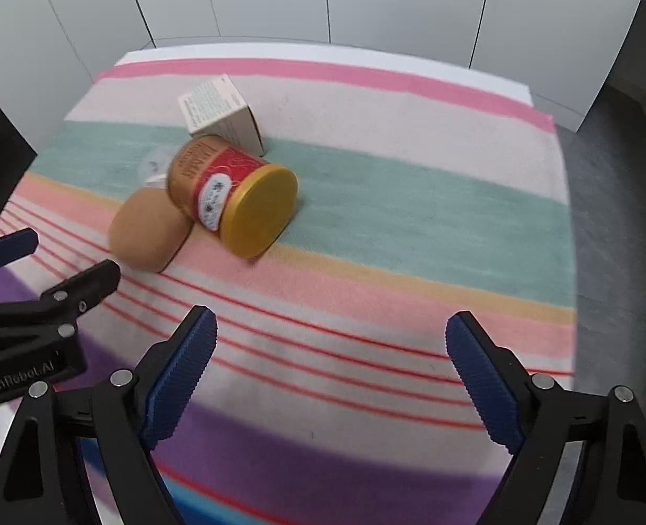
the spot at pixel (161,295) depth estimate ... 19.2 centimetres
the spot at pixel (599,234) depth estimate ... 65.2 centimetres
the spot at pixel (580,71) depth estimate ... 59.7 centimetres
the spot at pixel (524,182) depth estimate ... 20.6 centimetres
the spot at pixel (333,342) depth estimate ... 17.5 centimetres
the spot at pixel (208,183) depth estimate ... 16.0 centimetres
